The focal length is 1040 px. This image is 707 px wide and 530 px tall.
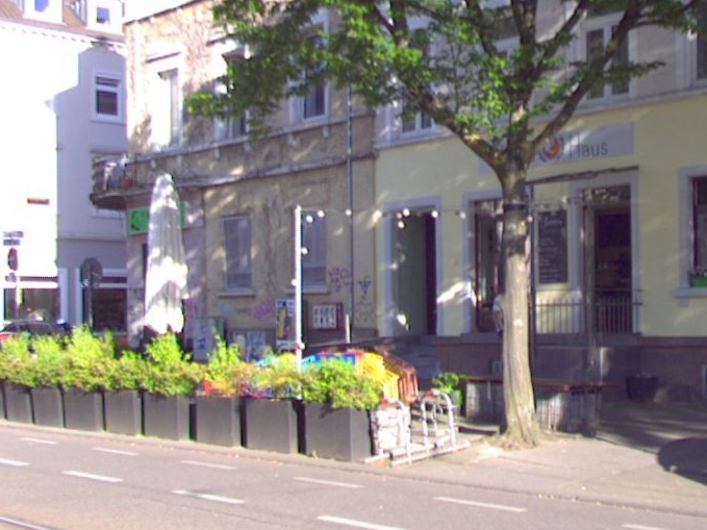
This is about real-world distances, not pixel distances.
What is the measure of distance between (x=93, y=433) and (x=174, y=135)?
12.9 m

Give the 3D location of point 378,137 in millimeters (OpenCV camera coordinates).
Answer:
(542, -2433, 20673)

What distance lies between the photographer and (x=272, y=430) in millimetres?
12219

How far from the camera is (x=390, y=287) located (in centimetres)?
2033

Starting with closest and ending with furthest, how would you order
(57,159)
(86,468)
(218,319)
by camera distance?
(86,468) < (218,319) < (57,159)

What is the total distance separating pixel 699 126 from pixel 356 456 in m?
7.80

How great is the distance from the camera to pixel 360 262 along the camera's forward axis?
20.8 metres

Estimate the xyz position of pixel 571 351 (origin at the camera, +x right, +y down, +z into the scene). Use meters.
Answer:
(3.35, 1.29, 15.63)

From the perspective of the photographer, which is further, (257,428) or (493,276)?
(493,276)

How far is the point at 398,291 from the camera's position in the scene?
20.4 meters

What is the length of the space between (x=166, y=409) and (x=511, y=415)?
4.57 m

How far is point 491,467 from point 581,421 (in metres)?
2.55

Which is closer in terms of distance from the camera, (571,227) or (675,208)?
(675,208)

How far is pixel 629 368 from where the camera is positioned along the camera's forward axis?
15.7m

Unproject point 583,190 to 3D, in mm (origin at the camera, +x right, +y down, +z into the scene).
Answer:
(3892, -1234, 17200)

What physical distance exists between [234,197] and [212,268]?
1.83 metres

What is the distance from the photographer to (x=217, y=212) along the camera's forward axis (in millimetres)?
24548

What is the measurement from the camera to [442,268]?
63.2 feet

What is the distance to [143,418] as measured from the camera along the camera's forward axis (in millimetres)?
14567

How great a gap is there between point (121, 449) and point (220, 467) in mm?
2406

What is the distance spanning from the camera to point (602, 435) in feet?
39.0

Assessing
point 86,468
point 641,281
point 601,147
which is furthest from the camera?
point 641,281

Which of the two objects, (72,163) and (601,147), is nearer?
(601,147)
